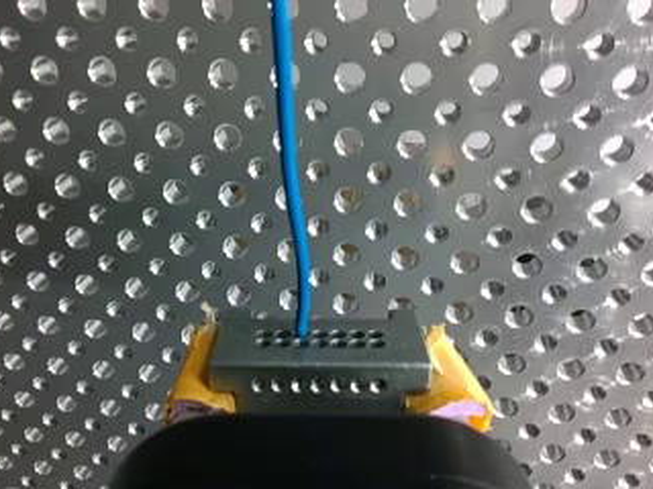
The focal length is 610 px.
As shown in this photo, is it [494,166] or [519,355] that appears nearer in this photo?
[494,166]

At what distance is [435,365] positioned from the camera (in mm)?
121

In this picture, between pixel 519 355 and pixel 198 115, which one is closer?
pixel 198 115

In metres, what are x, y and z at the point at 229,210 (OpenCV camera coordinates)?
(-0.034, -0.012, 0.213)

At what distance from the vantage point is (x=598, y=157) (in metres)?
0.189

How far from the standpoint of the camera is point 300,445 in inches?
3.08

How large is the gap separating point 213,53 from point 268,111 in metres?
0.024

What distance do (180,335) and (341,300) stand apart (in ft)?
0.215

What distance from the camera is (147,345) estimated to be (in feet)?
0.795

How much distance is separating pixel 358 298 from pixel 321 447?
143 mm

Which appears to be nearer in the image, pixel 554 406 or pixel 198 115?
pixel 198 115

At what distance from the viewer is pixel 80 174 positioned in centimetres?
21.5

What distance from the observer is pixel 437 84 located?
0.610ft

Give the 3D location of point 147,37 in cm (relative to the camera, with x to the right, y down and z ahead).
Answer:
(-5.5, -6.4, 19.2)

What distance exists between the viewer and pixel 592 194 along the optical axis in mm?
193

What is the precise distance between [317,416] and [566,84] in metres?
0.140

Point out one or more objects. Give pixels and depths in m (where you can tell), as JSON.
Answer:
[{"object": "dark grey connector", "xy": [319, 341], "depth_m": 0.122}, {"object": "blue cable", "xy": [288, 153]}]

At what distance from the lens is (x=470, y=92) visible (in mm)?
186
